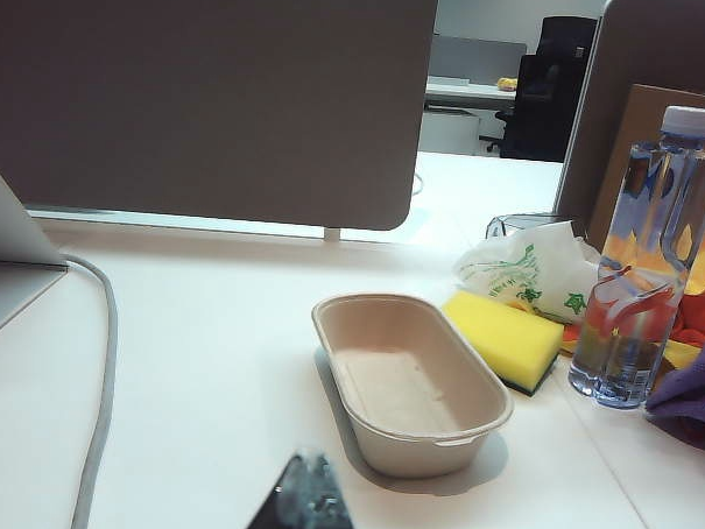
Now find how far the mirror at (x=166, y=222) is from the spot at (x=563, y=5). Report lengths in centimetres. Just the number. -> not visible
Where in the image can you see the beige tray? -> (x=414, y=383)
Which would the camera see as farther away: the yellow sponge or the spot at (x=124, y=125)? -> spot at (x=124, y=125)
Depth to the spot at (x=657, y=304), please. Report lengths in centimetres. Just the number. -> 39.5
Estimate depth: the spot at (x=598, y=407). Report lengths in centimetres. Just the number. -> 42.7
